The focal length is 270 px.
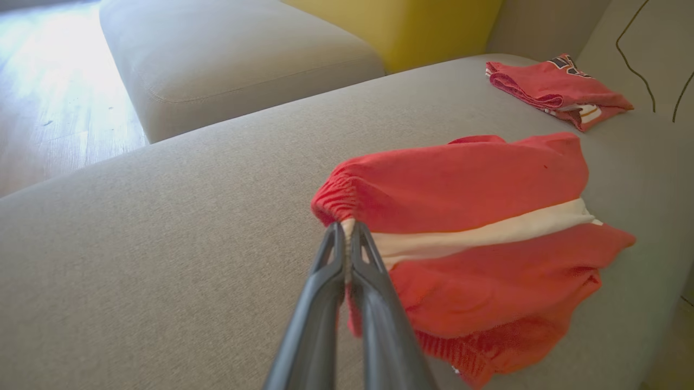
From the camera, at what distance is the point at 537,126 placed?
1.208 feet

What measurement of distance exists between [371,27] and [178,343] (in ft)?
2.701

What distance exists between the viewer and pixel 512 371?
159 millimetres

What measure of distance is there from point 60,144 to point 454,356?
137.2cm

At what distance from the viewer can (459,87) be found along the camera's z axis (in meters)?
0.441

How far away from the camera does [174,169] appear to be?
28.9 centimetres

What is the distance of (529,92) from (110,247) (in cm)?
56.1

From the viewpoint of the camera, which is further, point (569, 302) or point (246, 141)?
point (246, 141)

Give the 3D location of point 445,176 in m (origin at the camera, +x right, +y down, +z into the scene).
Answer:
(0.058, -0.007, 0.153)

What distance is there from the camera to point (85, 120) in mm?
1028

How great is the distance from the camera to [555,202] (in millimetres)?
189

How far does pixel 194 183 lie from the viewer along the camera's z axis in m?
0.271

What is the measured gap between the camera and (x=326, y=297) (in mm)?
72

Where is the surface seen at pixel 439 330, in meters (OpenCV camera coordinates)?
(0.039, 0.059, 0.109)

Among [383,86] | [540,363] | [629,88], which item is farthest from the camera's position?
[629,88]

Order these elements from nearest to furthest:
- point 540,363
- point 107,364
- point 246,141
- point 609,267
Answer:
point 107,364
point 540,363
point 609,267
point 246,141

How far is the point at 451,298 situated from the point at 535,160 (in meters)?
0.148

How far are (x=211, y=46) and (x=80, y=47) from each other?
68.00 inches

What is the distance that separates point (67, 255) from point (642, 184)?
620 mm

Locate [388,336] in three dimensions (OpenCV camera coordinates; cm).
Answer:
(1.0, 3.5, 6.2)

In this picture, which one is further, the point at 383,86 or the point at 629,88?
the point at 629,88

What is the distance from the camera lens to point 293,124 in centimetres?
35.3
